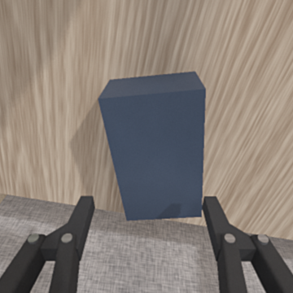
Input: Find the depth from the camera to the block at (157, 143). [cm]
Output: 12.8 centimetres
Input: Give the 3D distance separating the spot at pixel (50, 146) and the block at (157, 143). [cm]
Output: 9.3 centimetres
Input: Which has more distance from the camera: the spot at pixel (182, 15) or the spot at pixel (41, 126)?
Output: the spot at pixel (41, 126)
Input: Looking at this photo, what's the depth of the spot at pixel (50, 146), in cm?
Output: 17.5 centimetres
